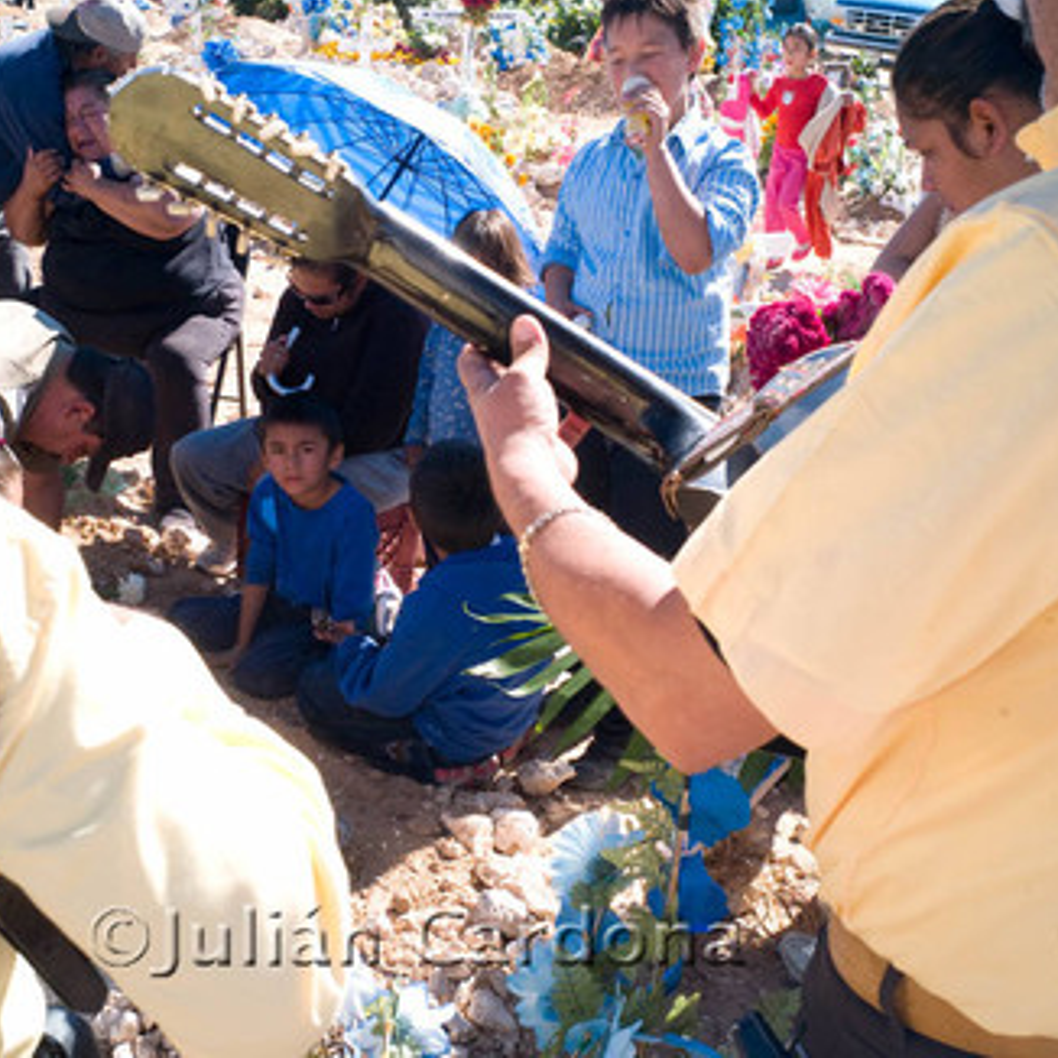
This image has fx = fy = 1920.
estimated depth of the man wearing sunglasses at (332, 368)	449 cm
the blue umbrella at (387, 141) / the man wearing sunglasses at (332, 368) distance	55 cm
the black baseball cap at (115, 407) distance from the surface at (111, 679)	211 cm
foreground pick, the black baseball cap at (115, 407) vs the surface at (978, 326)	the surface at (978, 326)
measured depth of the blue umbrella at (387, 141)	449 cm
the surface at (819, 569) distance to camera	196 cm
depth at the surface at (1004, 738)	201 cm
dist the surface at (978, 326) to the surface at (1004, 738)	44 cm
